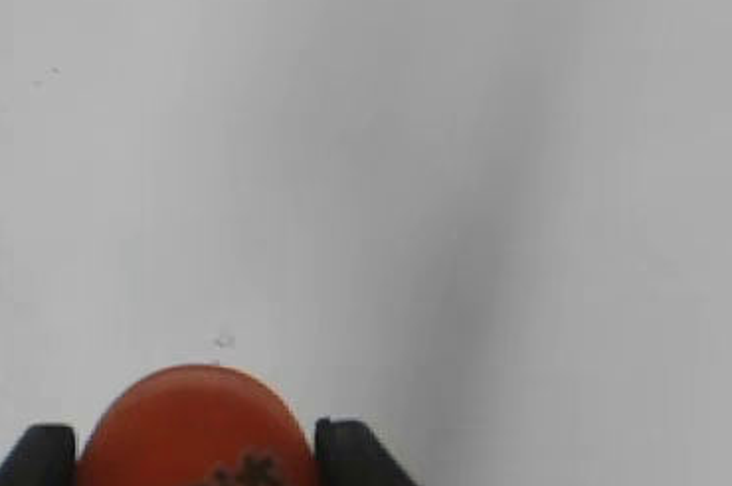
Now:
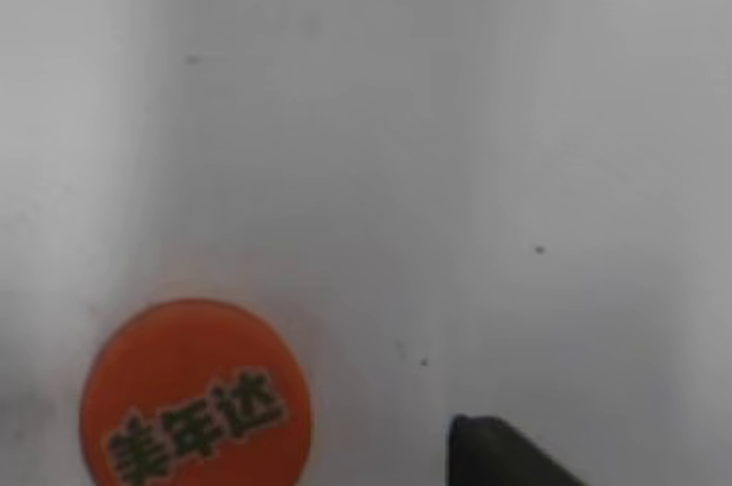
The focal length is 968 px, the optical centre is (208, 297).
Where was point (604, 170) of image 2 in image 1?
[510, 387]
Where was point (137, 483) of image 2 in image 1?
moved
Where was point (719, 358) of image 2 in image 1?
[539, 451]
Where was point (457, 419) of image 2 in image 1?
on the gripper
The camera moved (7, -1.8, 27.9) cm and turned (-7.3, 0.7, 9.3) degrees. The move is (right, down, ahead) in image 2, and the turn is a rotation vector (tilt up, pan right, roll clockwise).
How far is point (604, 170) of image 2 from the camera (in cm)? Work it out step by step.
Same point in image 1: (510, 387)
Lens distortion: small
With the camera's turn undone = (510, 387) rotated by (7.3, -0.7, -9.3) degrees = (497, 215)
Parallax in x = 497 - 604 = -107 px
Pixels from centre = 497 - 208 = 289 px
Depth = (focal length · move right - pixels from centre · move ahead) / parallax = (968 · 7 - 289 · 27.9) / (-107) = (6776 - 8063.1) / (-107) = -1287.1 / (-107) = 12.0 cm
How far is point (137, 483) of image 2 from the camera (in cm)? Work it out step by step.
Same point in image 1: it moved, so can't triangulate
Estimated depth ≈ 11.5 cm
